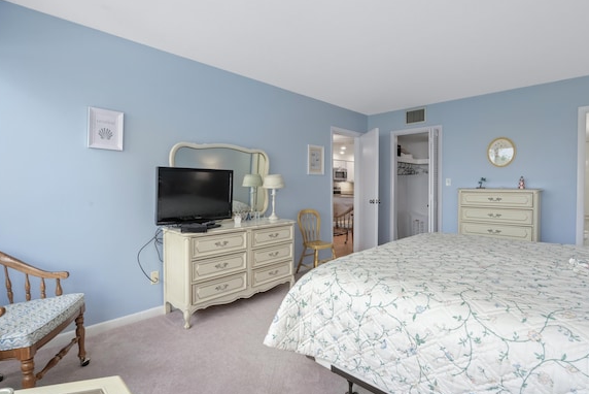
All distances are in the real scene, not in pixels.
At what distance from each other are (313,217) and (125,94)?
2764 mm

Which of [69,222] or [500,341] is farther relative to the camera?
[69,222]

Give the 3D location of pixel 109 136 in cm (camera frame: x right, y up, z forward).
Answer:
(-155, 51, 244)

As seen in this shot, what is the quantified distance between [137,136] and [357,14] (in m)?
2.11

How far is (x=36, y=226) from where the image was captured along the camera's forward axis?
2.16 m

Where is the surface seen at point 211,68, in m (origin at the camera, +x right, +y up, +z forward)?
(-0.89, 1.38, 3.08)

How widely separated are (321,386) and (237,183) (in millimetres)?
2156

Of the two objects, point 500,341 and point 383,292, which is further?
point 383,292

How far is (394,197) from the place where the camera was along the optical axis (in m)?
4.99

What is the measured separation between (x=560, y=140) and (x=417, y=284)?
11.6ft

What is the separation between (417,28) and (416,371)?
7.91ft

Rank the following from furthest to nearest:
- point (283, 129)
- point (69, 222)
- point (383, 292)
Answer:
point (283, 129)
point (69, 222)
point (383, 292)

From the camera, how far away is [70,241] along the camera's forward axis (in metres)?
2.30

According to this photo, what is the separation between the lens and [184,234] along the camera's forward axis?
96.3 inches

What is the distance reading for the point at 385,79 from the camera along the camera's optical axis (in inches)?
136

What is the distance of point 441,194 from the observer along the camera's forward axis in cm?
442

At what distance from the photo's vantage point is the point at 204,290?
101 inches

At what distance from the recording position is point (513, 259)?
1898 mm

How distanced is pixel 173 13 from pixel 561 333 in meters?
2.84

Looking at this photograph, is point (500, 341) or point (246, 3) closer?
point (500, 341)

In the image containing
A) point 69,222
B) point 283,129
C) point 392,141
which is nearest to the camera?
point 69,222

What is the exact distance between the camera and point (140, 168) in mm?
2626

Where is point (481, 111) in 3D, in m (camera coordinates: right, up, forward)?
(2.64, 1.20, 4.02)
